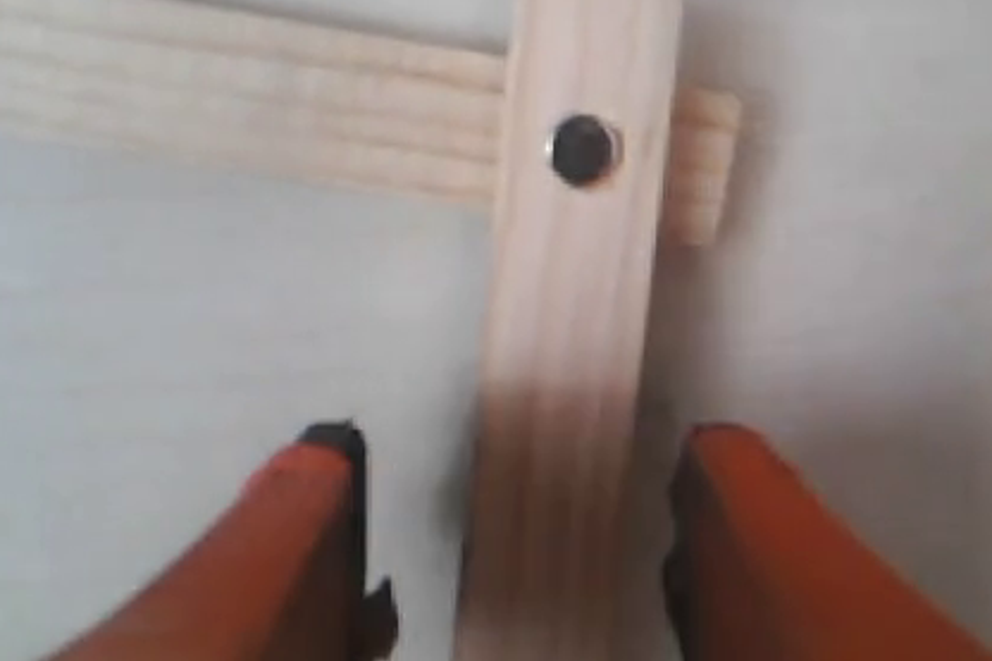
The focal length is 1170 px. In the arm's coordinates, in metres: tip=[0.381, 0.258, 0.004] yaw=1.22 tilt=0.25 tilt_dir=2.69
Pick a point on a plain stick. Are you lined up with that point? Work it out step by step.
Plain stick: at (139, 82)
Spot straight below the gripper: (532, 501)
Error right in the picture ~ -0.041 m
Error up in the picture ~ 0.042 m
Picture right, in the arm's axes = (cos(yaw), sin(yaw)) = (cos(1.22), sin(1.22)) = (0.344, 0.939)
Picture up, in the arm's axes = (-sin(yaw), cos(yaw)) = (-0.939, 0.344)
Move = error right * picture right + error up * picture up = -0.041 * (0.344, 0.939) + 0.042 * (-0.939, 0.344) = (-0.054, -0.024) m
New position = tip + move = (0.381, 0.258) + (-0.054, -0.024) = (0.327, 0.234) m
Length of the move = sqrt((-0.054)**2 + (-0.024)**2) = 0.059 m
Lined up (within 0.02 m)? 0.059 >= 0.02, so no
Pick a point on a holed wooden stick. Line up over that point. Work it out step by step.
Holed wooden stick: at (578, 368)
Spot straight below the gripper: (532, 501)
Error right in the picture ~ 0.004 m
Error up in the picture ~ 0.014 m
Picture right, in the arm's axes = (cos(yaw), sin(yaw)) = (cos(1.22), sin(1.22)) = (0.344, 0.939)
Picture up, in the arm's axes = (-sin(yaw), cos(yaw)) = (-0.939, 0.344)
Move = error right * picture right + error up * picture up = 0.004 * (0.344, 0.939) + 0.014 * (-0.939, 0.344) = (-0.012, 0.009) m
New position = tip + move = (0.381, 0.258) + (-0.012, 0.009) = (0.369, 0.267) m
Length of the move = sqrt((-0.012)**2 + 0.009**2) = 0.015 m
Lined up before the move (within 0.02 m)? 0.015 < 0.02, so yes
